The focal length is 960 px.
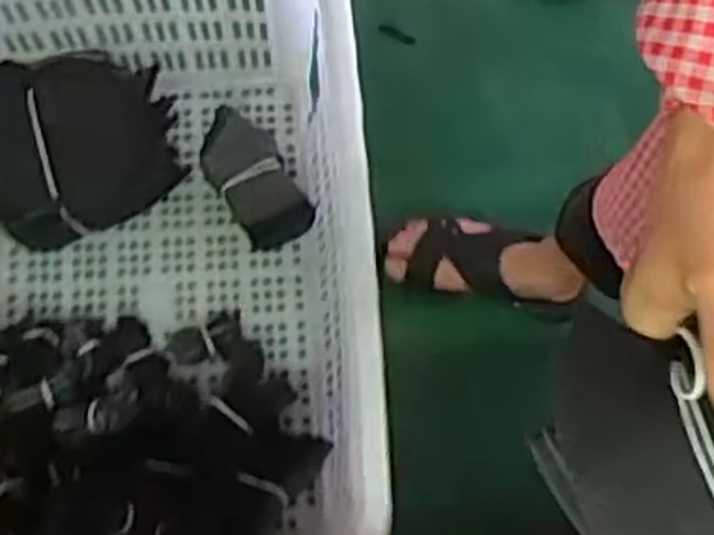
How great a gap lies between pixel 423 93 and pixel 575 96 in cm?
18.5

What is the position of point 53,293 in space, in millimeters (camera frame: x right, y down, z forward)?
(-346, 29, 1106)

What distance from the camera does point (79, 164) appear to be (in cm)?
108.2

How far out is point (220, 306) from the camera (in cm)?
110.9

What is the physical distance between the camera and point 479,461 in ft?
3.732

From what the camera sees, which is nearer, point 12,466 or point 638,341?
point 638,341

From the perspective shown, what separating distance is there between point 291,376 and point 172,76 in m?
0.393

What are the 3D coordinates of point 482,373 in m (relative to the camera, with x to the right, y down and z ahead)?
(0.154, 0.130, 1.172)

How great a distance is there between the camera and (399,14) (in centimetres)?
118.0

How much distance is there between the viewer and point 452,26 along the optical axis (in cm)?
118.0

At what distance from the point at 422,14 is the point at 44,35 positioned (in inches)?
17.53

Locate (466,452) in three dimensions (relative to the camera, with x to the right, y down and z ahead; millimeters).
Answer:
(130, 220, 1140)

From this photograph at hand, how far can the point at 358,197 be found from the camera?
32.73 inches

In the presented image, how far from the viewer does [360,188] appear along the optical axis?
818mm

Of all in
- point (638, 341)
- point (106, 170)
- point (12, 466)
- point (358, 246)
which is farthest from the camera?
point (106, 170)

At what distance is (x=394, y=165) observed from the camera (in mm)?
1144

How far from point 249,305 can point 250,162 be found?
16.4 cm

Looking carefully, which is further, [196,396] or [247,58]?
[247,58]

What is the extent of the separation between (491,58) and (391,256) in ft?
0.976

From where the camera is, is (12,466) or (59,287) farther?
(59,287)

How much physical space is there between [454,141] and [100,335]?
46.8cm

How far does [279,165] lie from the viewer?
44.50 inches

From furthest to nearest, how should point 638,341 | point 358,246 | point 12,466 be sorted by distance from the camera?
point 12,466 → point 358,246 → point 638,341
